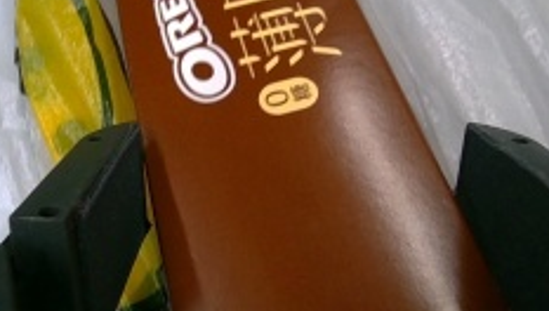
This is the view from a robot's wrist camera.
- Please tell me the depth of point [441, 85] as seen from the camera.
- 16.8cm
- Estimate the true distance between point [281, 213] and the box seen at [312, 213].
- 0.5cm
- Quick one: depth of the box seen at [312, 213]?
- 8.9cm
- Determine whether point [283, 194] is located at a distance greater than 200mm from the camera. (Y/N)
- N
